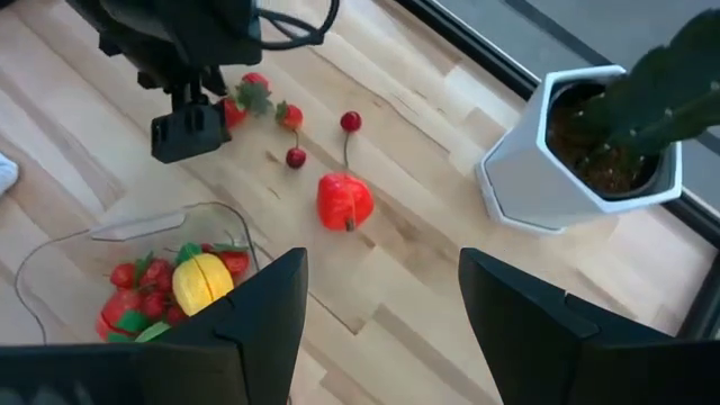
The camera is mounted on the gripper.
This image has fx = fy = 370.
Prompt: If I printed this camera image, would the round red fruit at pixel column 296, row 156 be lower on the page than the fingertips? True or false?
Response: False.

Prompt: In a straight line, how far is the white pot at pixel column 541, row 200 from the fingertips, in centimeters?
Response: Distance is 27.9 cm.

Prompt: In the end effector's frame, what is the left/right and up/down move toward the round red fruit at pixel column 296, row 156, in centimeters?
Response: Shift 8.0 cm to the left and 4.2 cm down.

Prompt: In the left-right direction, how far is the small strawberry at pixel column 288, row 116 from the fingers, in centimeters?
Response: That's 9.1 cm to the left.

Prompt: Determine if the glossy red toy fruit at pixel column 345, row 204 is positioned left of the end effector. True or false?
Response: True.

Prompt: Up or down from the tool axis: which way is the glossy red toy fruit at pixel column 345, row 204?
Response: Move the gripper down.

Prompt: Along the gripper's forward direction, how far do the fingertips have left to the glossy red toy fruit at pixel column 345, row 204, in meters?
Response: 0.245 m from the fingertips.

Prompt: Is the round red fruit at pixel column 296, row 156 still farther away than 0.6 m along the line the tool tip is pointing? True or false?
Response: False.

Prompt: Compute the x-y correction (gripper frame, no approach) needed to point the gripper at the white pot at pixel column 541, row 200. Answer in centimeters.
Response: In the tool frame, pointing the fingers straight at the white pot at pixel column 541, row 200 calls for a shift of 15.8 cm to the right and 6.4 cm down.

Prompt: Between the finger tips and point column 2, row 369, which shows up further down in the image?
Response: In the image, point column 2, row 369 appears further down.

